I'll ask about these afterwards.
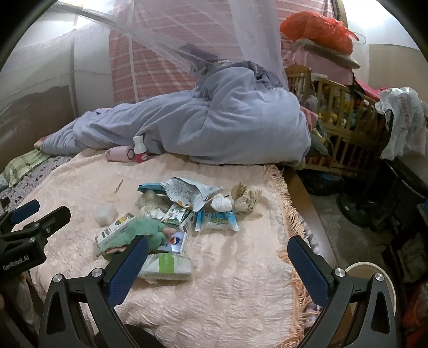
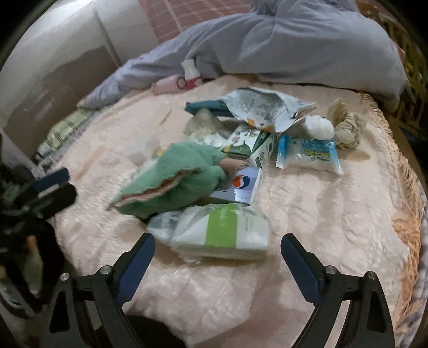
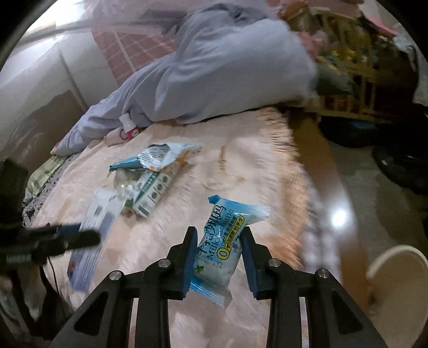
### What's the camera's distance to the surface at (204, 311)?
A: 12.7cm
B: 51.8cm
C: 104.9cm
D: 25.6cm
A: 12.7cm

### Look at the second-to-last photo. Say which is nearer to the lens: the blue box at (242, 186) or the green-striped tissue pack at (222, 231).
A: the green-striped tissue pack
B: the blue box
A: the green-striped tissue pack

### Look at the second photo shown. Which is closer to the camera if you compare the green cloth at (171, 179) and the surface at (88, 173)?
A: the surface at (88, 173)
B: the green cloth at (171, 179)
B: the green cloth at (171, 179)

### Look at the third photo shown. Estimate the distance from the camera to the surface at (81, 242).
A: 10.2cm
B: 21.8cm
A: 10.2cm

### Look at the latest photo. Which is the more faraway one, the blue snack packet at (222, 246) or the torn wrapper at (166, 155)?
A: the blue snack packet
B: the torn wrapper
B: the torn wrapper

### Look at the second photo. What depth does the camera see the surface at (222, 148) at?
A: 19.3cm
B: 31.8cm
A: 19.3cm

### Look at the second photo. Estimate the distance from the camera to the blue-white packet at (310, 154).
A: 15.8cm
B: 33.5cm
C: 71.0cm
A: 15.8cm

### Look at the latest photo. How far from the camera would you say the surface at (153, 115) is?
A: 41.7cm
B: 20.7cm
A: 41.7cm

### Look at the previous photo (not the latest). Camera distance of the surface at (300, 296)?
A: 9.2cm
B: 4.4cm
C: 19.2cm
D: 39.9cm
A: 9.2cm

